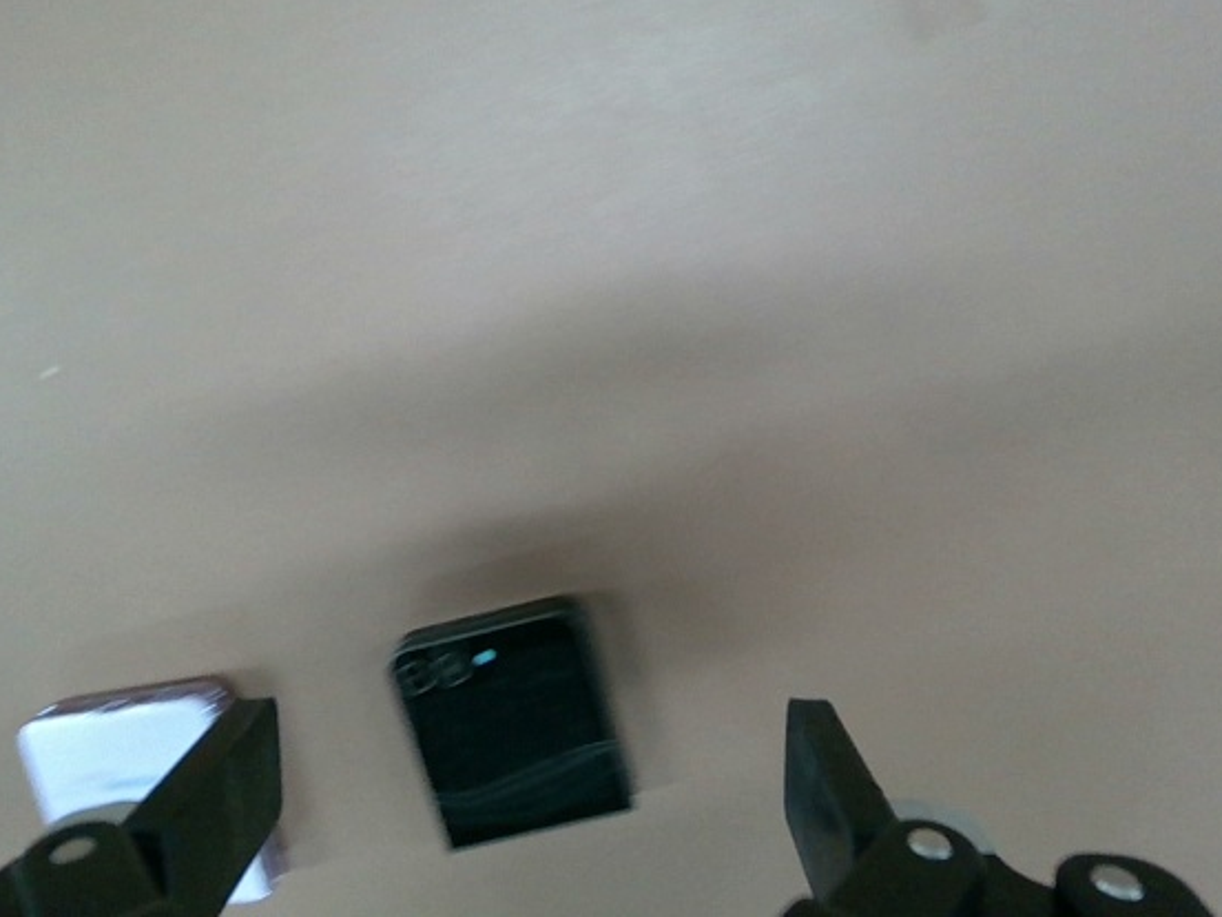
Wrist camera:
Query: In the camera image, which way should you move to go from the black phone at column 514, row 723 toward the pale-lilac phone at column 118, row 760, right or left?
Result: Left.
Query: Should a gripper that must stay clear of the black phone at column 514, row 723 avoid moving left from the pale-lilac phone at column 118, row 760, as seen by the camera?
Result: No.
